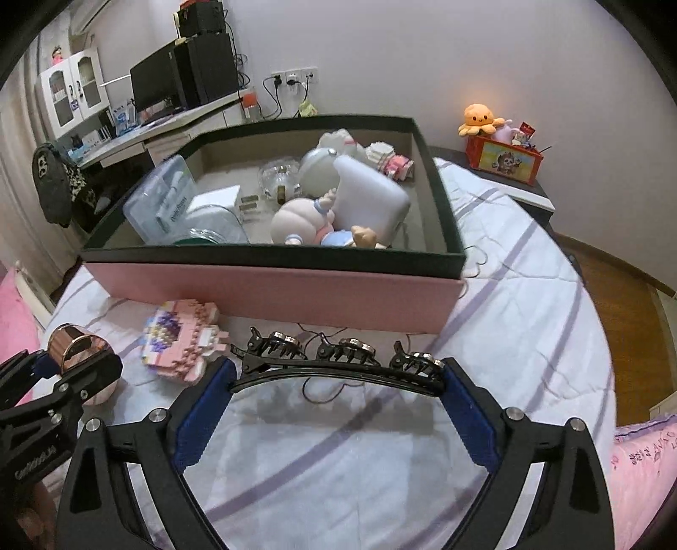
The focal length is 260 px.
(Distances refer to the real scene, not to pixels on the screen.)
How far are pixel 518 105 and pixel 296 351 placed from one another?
1.376m

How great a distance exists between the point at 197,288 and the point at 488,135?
1.135m

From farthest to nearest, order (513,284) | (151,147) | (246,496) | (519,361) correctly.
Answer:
(151,147), (513,284), (519,361), (246,496)

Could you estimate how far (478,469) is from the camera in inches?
3.44

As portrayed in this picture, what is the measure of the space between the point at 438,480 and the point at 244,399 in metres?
0.105

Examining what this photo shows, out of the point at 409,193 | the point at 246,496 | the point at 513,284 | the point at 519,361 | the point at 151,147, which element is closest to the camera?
the point at 246,496

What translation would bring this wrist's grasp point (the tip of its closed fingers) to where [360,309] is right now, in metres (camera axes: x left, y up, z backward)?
(-0.012, 0.027, -0.001)

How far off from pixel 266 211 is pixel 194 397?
180mm

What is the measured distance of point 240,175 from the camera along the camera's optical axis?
27.6 cm

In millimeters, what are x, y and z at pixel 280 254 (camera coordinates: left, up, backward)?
(23, 15, -111)

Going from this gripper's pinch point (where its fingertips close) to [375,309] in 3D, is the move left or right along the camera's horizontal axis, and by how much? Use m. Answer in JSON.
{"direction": "right", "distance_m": 0.020}

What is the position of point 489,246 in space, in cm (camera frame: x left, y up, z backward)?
(-12.3, 3.5, -17.7)

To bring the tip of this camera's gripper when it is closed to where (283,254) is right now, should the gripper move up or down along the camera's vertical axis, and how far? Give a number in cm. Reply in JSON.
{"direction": "up", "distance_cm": 5.2}

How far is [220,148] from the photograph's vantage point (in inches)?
11.31

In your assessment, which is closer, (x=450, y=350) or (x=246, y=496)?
(x=246, y=496)

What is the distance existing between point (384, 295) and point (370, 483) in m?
0.089

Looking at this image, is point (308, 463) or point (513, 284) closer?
point (308, 463)

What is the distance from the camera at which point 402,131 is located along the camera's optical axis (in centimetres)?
24.9

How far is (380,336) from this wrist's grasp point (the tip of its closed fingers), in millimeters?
30

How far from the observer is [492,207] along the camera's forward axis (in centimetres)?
20.9

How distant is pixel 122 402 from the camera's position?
117mm

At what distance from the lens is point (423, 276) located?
0.108 metres

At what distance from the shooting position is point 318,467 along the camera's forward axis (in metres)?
0.100

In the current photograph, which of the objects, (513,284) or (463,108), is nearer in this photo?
(513,284)

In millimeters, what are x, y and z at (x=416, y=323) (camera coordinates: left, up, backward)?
(-44, -17, -132)

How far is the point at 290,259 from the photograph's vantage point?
0.112 metres

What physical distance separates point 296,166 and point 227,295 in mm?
156
